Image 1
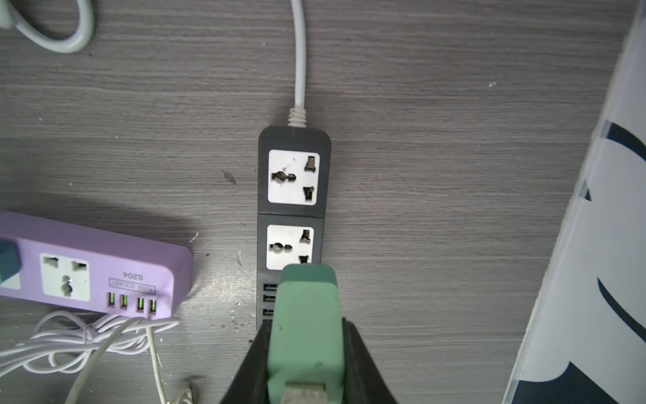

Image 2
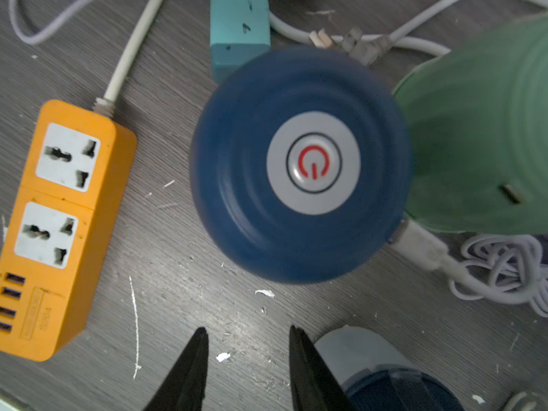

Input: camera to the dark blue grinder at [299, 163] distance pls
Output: 6.8 cm
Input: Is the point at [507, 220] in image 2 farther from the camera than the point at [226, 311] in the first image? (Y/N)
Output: N
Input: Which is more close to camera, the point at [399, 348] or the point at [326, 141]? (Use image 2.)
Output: The point at [326, 141]
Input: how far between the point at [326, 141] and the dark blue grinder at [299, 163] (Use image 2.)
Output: 1.0 cm
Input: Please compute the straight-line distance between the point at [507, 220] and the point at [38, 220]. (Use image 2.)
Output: 23.6 cm
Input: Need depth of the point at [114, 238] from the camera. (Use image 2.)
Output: 16.8 cm
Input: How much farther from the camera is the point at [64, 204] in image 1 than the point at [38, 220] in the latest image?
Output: 5.2 cm
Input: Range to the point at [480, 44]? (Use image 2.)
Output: 10.0 cm
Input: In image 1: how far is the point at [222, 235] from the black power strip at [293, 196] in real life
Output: 8.3 cm
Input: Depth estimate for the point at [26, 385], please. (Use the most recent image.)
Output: 16.4 cm
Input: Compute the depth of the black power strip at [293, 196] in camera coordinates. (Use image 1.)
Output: 15.0 cm
